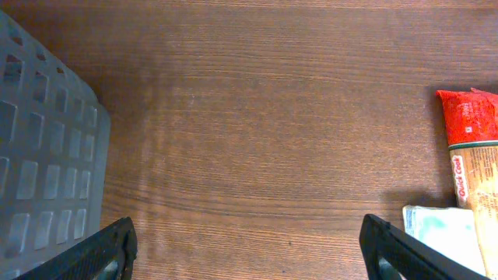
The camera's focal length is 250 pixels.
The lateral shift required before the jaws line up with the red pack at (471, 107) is 23.0 centimetres right.
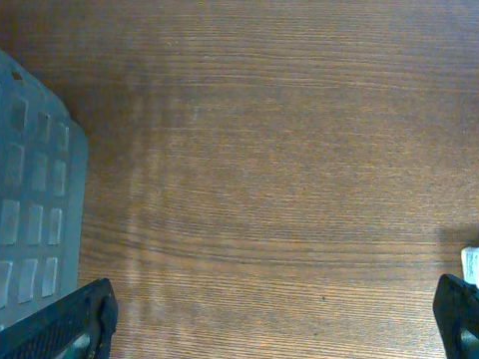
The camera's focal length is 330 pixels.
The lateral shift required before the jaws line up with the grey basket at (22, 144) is 17.2 centimetres left.
